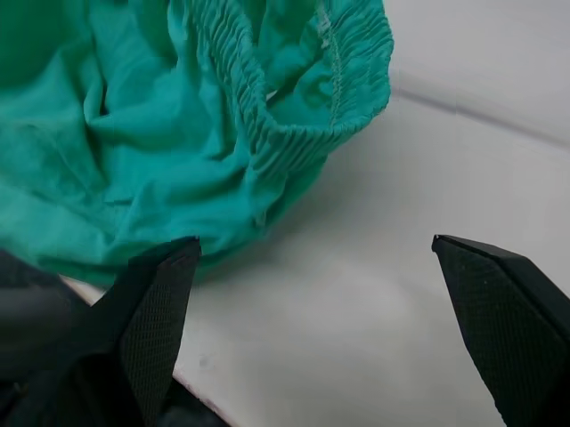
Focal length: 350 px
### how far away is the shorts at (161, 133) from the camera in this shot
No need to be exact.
Looks like 17 cm.

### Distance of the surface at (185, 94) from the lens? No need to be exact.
I'd say 17 cm.

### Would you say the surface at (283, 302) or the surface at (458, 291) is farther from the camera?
The surface at (283, 302), by depth.

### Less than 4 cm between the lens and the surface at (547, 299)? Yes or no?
No.

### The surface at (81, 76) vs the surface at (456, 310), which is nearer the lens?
The surface at (456, 310) sits closer.

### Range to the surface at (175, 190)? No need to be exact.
Maybe 14 cm.

